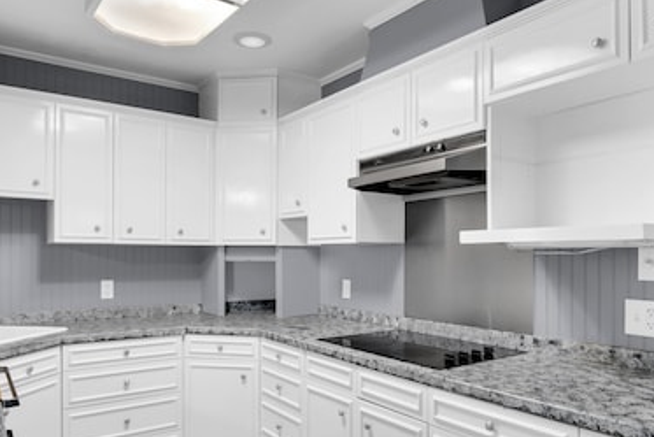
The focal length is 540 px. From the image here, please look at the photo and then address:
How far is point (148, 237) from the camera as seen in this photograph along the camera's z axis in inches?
129

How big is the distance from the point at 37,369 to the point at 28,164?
1.14 meters

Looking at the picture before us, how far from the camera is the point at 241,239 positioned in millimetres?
3465

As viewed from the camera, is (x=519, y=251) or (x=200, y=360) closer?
(x=519, y=251)

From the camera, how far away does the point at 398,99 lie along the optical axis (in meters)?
2.55

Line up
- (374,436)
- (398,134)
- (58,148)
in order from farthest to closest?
(58,148) > (398,134) > (374,436)

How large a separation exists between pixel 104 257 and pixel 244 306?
957 mm

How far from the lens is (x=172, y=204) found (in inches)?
133

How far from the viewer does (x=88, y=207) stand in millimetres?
3119

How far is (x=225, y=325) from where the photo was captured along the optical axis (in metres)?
3.09

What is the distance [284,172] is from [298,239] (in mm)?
435

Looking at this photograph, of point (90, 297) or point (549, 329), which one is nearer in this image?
point (549, 329)

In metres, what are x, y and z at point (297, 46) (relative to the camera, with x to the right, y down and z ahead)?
(-0.17, -0.97, 3.14)

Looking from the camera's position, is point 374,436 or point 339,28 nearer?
point 374,436

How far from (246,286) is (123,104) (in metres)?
1.44

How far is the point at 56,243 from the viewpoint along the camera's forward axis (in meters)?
3.10

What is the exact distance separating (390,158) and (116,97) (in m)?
1.97

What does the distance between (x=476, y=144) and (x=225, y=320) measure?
1941 mm

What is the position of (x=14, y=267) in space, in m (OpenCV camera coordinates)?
(-1.80, 0.29, 3.11)

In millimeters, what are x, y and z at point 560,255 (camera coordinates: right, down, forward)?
(954, 154, 2178)

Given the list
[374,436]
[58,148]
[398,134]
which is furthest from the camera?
[58,148]

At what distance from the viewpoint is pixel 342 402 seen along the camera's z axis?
2265 millimetres

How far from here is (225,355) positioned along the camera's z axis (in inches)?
116
